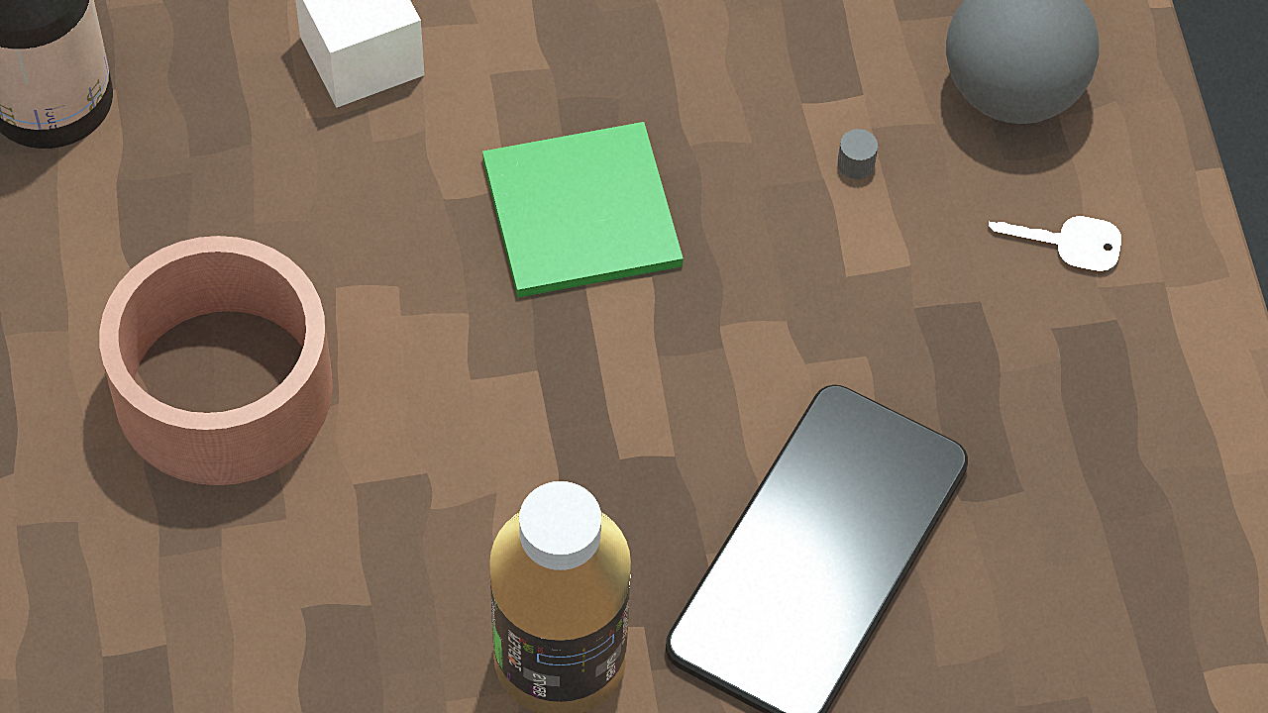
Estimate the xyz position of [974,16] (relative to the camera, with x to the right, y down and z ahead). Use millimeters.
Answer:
(147, -147, 1300)

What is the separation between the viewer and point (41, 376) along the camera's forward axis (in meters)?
1.266

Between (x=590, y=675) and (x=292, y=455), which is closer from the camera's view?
(x=590, y=675)

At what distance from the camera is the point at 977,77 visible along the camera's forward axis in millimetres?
1302

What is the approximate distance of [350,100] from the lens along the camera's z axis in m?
1.337

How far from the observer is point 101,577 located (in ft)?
4.003

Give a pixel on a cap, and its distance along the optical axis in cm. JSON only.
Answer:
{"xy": [857, 153], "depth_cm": 131.3}

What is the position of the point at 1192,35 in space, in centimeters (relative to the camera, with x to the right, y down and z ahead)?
(46.7, -26.9, 252.0)

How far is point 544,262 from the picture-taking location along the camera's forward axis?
4.239 feet

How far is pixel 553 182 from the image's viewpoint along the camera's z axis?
1313 millimetres

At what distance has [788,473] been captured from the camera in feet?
4.074

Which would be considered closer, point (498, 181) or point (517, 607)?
point (517, 607)

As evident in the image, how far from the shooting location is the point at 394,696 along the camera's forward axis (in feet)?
3.927

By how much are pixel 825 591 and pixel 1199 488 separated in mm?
167

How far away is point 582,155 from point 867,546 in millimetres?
223

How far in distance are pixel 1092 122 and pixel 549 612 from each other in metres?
0.382

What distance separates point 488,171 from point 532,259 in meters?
0.049

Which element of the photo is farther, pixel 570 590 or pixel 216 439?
pixel 216 439
